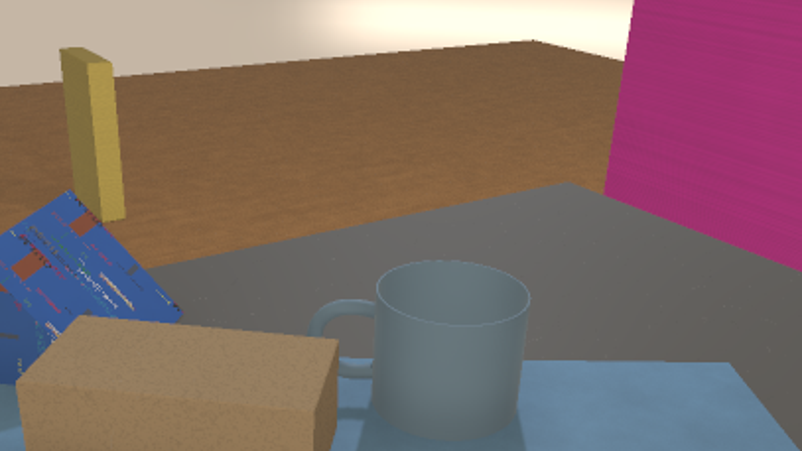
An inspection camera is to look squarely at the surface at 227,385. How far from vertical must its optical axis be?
Approx. 0 deg

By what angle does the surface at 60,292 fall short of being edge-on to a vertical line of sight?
Approx. 42 deg

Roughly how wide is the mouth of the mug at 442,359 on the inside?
Approx. 0.093 m

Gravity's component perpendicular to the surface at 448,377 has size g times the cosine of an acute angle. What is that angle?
Approx. 90 deg

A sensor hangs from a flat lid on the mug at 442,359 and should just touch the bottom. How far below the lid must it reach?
Approx. 0.072 m

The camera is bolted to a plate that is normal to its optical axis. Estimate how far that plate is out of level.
Approx. 69 deg

